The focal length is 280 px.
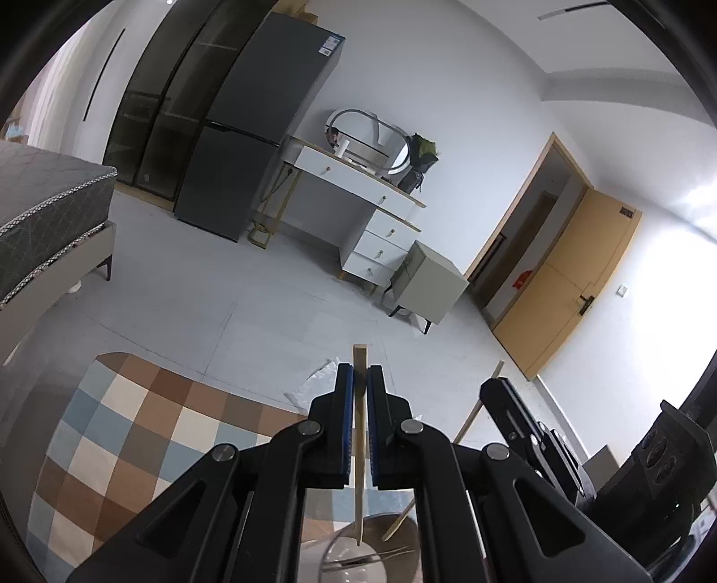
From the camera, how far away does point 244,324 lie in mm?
1067

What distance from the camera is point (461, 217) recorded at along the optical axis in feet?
6.91

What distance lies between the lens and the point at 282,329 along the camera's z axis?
46.24 inches

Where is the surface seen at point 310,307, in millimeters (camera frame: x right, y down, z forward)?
(-244, 6, 1430)

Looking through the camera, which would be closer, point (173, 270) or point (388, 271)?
point (173, 270)

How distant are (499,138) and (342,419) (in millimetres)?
2493

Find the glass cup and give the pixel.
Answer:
(359,554)

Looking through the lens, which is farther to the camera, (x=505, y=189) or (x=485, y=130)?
(x=505, y=189)

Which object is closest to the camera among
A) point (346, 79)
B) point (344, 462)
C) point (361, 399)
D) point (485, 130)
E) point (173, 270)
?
point (344, 462)

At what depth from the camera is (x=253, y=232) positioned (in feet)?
5.70

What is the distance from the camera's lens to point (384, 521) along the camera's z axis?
0.630ft

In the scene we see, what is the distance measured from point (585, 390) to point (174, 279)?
3.10 metres

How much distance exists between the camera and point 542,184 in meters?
3.27

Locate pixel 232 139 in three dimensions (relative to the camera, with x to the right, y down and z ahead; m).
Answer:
(-0.680, -0.907, 1.197)

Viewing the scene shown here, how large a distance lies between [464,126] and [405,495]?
7.487 ft

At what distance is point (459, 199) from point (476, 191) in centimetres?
17.9

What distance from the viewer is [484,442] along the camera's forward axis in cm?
119.0

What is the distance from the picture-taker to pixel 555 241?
7.870 ft

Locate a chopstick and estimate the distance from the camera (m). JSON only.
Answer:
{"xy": [360, 453], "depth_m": 0.127}
